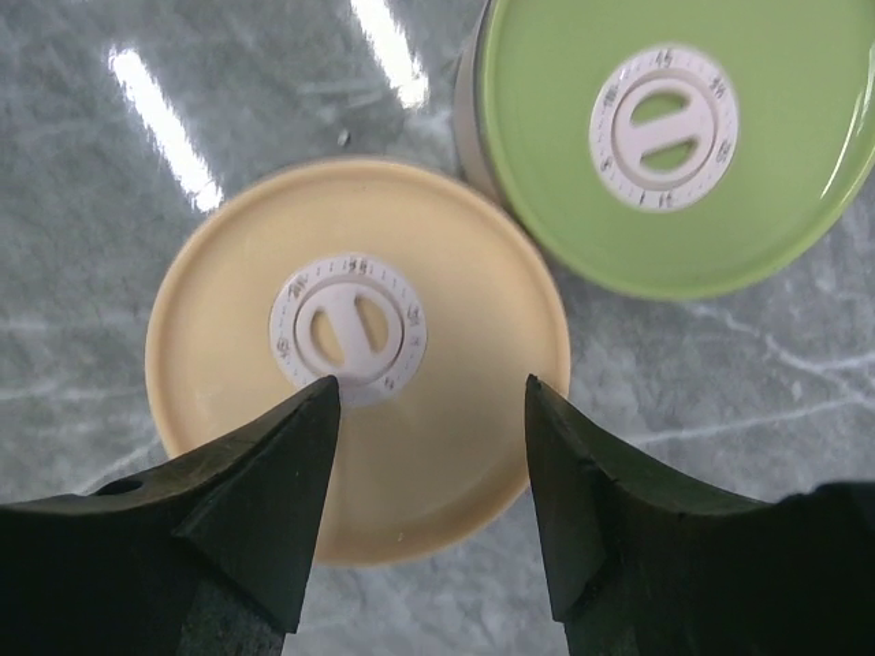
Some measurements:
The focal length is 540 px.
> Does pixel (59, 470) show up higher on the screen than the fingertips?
No
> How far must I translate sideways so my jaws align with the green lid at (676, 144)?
Right 6.8 centimetres
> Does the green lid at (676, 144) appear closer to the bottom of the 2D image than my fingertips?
No
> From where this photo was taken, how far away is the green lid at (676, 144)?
Approx. 14.8 centimetres
